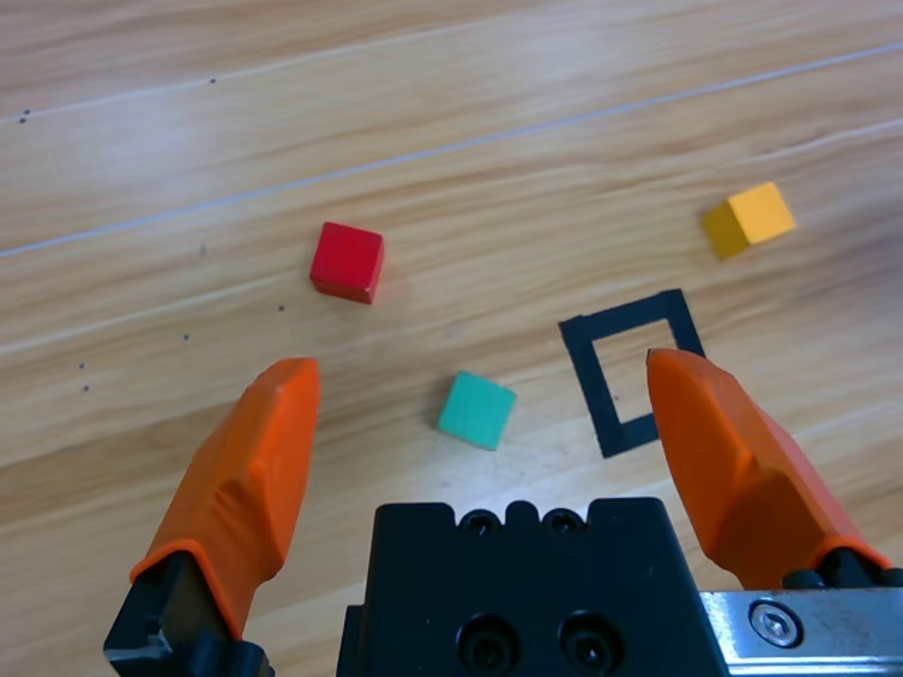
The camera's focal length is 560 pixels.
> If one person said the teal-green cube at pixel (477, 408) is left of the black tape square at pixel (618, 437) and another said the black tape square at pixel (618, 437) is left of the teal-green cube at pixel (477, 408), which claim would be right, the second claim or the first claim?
The first claim.
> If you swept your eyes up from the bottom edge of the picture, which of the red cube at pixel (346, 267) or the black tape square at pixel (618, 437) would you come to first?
The black tape square.
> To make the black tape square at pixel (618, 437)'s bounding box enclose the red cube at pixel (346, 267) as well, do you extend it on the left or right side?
Left.
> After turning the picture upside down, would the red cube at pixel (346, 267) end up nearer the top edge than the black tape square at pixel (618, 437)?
No.
